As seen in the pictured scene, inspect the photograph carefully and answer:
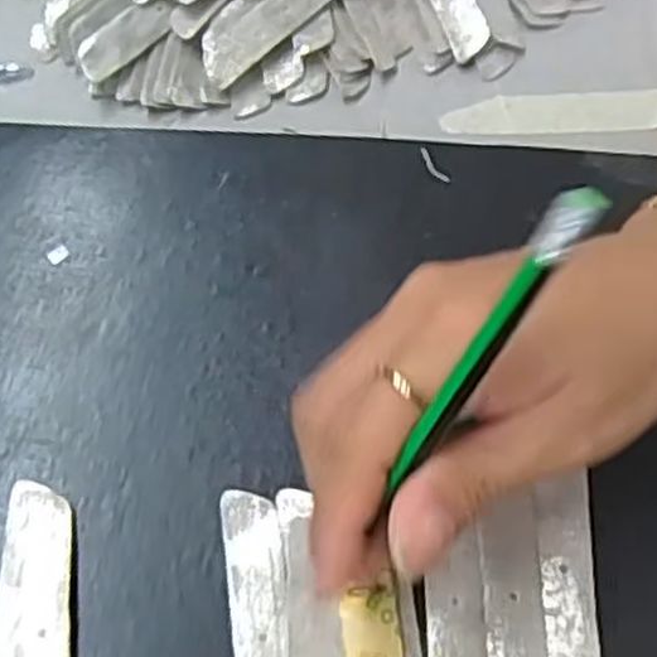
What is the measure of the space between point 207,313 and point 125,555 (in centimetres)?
8.9

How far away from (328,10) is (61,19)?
0.12 m

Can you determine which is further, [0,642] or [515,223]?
[515,223]

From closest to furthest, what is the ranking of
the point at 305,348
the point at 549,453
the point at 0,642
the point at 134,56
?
the point at 549,453, the point at 0,642, the point at 305,348, the point at 134,56

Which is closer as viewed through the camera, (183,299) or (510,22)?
(183,299)

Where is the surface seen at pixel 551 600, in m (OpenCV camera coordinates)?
(0.070, 0.085, 0.314)

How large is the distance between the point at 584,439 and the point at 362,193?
0.495 ft

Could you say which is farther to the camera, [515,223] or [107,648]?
[515,223]

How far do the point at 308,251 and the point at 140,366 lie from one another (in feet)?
0.25

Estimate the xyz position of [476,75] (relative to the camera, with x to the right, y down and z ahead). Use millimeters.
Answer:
(65, -112, 412)

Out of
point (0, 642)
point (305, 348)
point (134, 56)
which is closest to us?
point (0, 642)

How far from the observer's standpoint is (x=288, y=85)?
402mm

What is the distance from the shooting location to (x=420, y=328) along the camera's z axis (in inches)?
9.70

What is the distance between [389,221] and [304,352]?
62mm

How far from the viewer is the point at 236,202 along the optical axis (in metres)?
0.36

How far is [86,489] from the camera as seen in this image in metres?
0.32

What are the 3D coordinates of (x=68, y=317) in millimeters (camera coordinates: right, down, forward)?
(-96, -4, 341)

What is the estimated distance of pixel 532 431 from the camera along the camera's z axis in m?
0.24

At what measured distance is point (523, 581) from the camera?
31.4cm

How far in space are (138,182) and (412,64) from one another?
0.14 m

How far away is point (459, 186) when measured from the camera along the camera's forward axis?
14.46 inches

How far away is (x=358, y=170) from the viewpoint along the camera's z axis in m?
0.37

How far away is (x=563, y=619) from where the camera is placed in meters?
0.31
